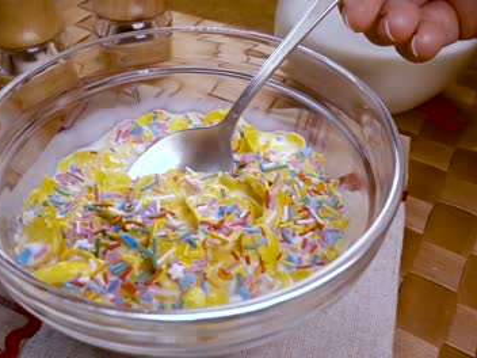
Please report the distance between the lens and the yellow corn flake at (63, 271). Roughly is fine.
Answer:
Judging by eye, the yellow corn flake at (63, 271) is 341 mm from the camera.
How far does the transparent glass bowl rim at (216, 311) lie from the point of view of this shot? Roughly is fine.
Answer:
The range from the camera to the transparent glass bowl rim at (216, 311) is 295 mm.
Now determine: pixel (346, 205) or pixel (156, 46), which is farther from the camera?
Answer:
Comparing pixel (156, 46) and pixel (346, 205), the more distant object is pixel (156, 46).
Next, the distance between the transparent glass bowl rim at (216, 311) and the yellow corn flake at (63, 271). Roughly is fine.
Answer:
The distance separating the transparent glass bowl rim at (216, 311) and the yellow corn flake at (63, 271) is roughly 75 mm.
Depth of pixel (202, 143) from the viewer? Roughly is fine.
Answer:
Pixel (202, 143) sits 415 mm from the camera.
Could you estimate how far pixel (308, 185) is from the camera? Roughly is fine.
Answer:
The depth of pixel (308, 185) is 390 mm.
